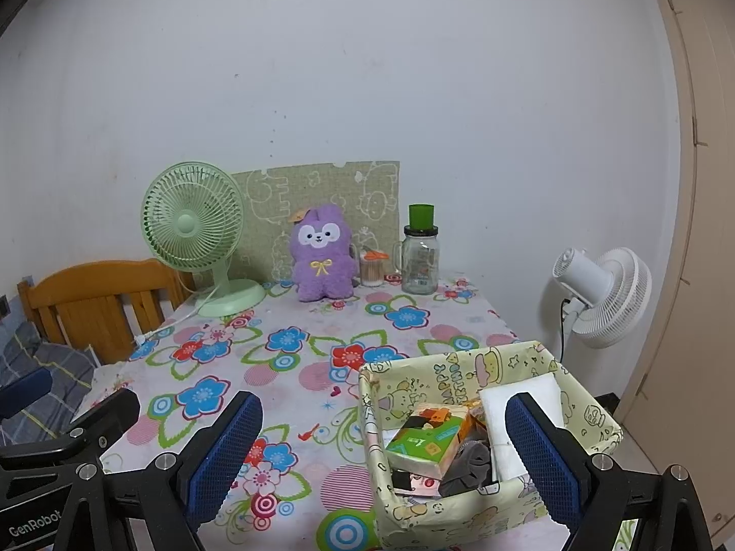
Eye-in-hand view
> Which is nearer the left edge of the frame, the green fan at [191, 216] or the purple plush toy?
the green fan
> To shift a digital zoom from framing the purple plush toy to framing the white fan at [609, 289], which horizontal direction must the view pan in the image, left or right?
right
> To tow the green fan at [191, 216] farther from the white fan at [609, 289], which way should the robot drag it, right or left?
left
